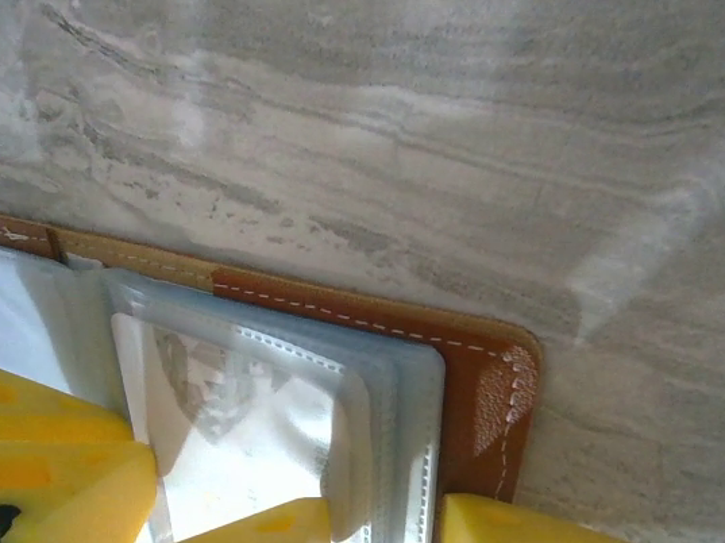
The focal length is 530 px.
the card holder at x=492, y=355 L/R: Right
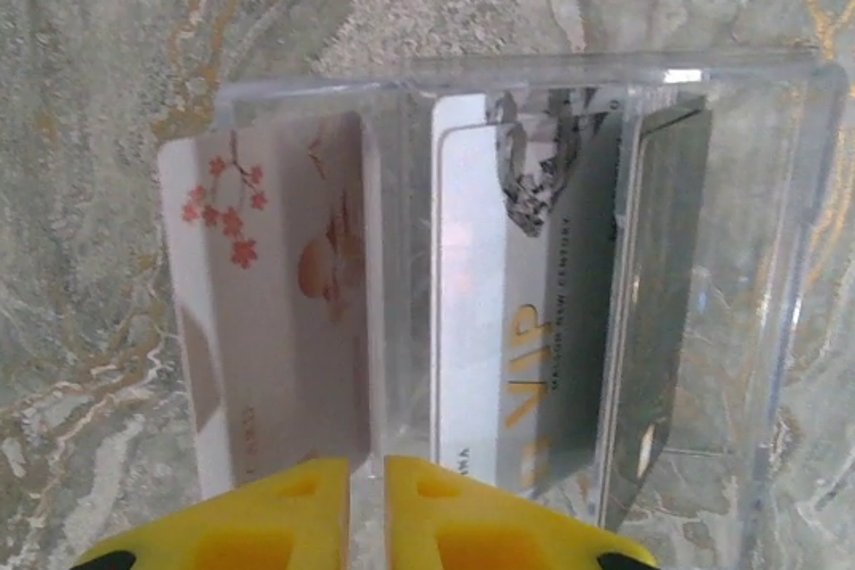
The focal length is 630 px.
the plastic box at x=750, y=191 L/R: Right
